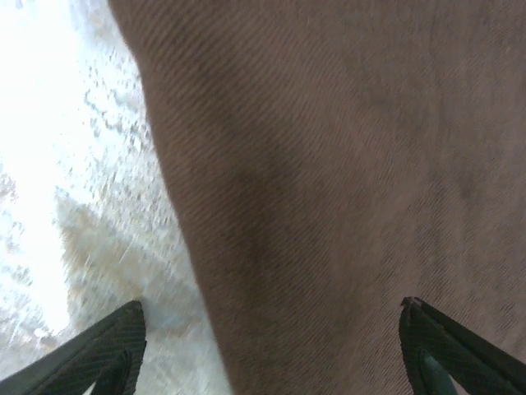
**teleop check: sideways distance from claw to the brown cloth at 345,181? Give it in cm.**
2.4cm to the right.

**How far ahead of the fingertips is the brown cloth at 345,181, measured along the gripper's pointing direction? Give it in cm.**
3.0cm.

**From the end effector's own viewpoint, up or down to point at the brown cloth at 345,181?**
Up.

